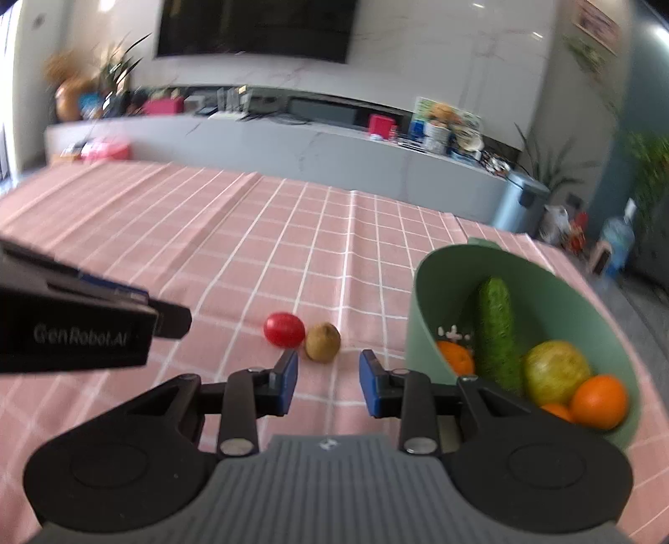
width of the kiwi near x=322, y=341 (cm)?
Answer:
Approximately 2.5 cm.
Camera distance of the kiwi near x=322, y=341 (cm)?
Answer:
That's 20.7 cm.
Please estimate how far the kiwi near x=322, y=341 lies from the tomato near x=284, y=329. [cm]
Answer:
I get 2.8 cm.
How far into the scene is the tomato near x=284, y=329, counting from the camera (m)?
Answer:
The depth is 0.214 m.
